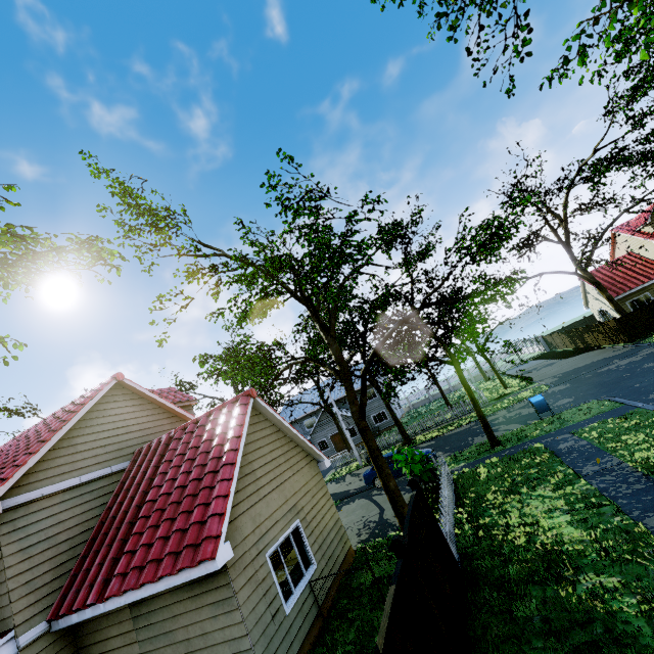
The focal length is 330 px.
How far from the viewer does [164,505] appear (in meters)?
8.64

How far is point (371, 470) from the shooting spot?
19.7 m

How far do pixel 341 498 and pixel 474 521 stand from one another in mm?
13024

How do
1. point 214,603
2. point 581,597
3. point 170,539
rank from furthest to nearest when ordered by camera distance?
point 170,539 > point 214,603 > point 581,597

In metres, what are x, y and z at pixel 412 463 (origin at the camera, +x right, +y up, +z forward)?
(3.71, -5.93, 14.22)

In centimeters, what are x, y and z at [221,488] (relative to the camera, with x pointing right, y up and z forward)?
(-252, -386, 780)

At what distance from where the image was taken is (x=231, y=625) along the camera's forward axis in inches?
269

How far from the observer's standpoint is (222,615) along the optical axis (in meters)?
6.93

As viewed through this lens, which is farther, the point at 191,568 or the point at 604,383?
the point at 604,383

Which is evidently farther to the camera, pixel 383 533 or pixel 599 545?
pixel 383 533

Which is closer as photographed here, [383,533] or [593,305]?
[383,533]

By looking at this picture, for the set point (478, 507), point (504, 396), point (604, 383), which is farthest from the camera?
point (504, 396)

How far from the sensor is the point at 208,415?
1087 cm

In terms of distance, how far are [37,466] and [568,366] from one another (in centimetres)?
3558

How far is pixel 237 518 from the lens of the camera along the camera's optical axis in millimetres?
7957

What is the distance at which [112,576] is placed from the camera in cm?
774

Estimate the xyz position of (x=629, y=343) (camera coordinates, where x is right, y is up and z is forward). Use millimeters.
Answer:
(24308, -1353, 26234)

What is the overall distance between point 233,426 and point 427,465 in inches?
366

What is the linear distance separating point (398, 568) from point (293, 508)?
5.80 metres

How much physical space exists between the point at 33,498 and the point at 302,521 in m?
7.37

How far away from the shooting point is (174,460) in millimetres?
9898

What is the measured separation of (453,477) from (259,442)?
379 inches

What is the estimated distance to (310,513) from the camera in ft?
35.1
